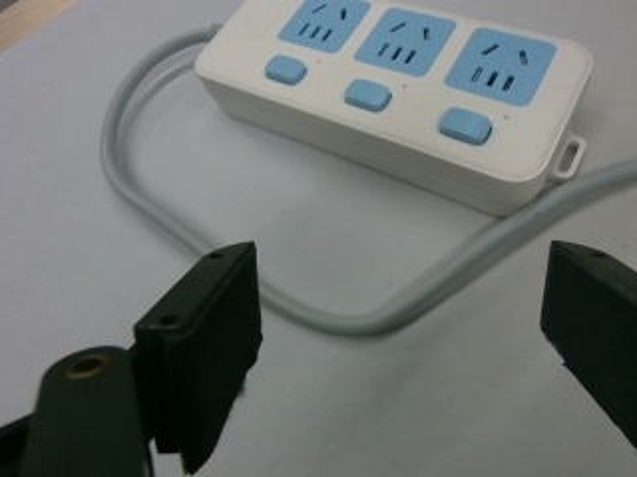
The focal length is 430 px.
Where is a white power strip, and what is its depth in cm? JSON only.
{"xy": [434, 94], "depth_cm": 16.7}
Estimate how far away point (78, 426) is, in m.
0.053
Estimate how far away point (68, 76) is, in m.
0.259
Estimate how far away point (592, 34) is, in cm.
20.4
